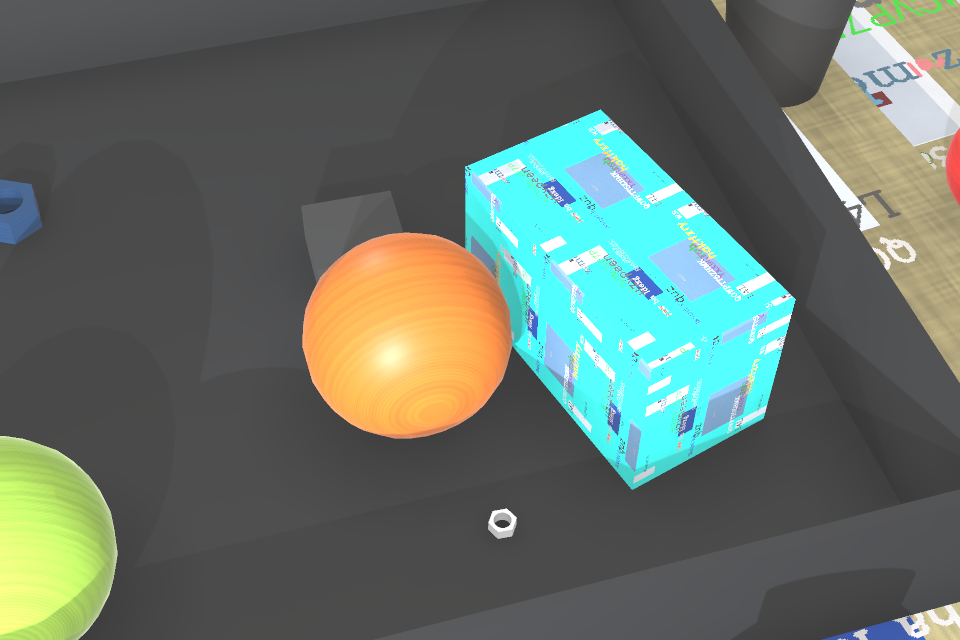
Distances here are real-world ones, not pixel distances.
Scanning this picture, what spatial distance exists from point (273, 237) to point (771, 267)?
0.223m

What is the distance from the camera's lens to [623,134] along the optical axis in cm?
58.1

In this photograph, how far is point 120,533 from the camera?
542 millimetres

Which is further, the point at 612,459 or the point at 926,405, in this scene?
the point at 612,459

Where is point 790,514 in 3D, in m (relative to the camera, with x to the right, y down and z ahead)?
(0.120, 0.075, 0.550)

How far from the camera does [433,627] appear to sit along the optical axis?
1.434 ft

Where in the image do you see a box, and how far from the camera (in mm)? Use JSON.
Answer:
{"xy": [626, 295], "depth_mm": 523}

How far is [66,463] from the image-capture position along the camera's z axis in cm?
48.4

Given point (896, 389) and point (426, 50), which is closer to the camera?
point (896, 389)

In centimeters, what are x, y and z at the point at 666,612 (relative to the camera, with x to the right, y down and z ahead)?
(6.1, 9.6, 46.6)

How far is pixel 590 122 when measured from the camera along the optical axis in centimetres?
58.5

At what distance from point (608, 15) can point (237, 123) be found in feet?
0.676

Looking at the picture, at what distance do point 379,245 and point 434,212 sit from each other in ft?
0.408

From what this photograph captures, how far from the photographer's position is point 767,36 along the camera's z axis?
0.674 metres

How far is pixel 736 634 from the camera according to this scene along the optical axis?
494 mm

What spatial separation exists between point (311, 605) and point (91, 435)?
0.121 m

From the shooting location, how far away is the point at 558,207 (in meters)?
0.553

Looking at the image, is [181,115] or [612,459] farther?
[181,115]
